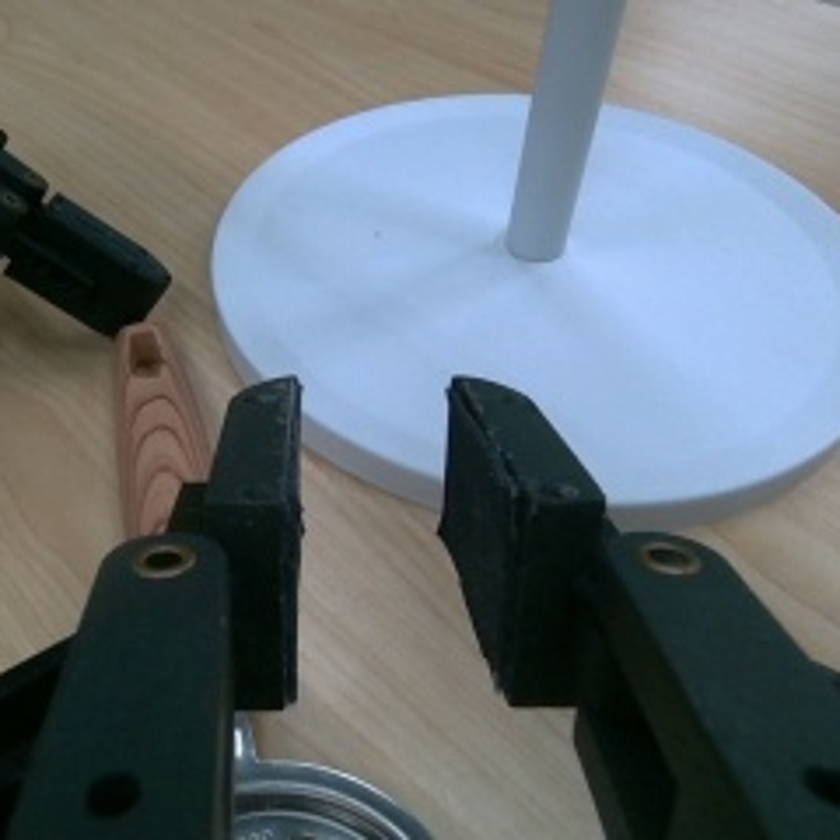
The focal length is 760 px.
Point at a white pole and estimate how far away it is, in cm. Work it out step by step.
Position in the image: (551, 148)
Edge pixels: (529, 120), (590, 134)
Span in pixels = sqrt((590 - 529)**2 + (134 - 120)**2) = 63 px
Physical span ~ 1.7 cm
Distance = focal length * physical span / span in pixels = 760 * 1.7 / 63 = 20.5 cm
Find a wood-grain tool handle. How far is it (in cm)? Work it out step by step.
Position in the image: (159, 425)
Edge pixels: (122, 429), (202, 426)
Span in pixels = sqrt((202 - 122)**2 + (429 - 426)**2) = 80 px
Physical span ~ 2.0 cm
Distance = focal length * physical span / span in pixels = 760 * 2.0 / 80 = 19.0 cm
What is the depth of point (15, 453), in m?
0.204
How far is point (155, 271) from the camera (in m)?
0.220
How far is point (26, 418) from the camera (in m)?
0.212
